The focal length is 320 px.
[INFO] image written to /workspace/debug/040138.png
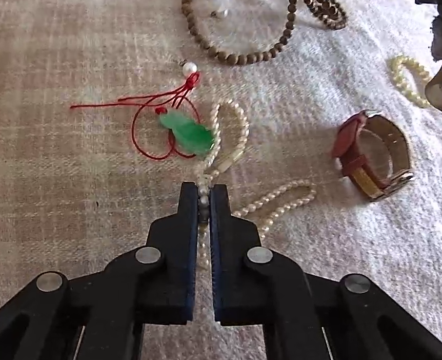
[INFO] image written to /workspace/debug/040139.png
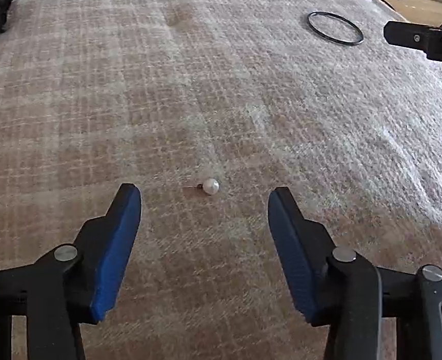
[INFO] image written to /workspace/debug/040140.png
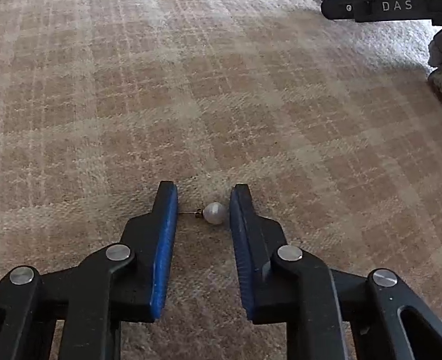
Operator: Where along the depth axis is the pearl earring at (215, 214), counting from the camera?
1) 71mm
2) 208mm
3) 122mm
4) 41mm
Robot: 3)
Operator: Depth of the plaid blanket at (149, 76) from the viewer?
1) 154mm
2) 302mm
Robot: 1)
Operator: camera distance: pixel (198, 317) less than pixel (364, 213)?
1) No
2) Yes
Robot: 2)
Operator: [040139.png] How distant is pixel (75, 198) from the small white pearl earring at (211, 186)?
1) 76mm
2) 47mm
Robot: 1)
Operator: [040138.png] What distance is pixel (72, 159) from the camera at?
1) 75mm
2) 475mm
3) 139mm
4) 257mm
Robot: 3)
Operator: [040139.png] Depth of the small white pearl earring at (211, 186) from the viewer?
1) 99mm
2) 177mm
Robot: 2)
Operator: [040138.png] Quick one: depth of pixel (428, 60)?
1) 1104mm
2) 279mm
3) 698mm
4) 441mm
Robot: 2)
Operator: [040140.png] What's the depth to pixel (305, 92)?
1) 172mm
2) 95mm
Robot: 1)
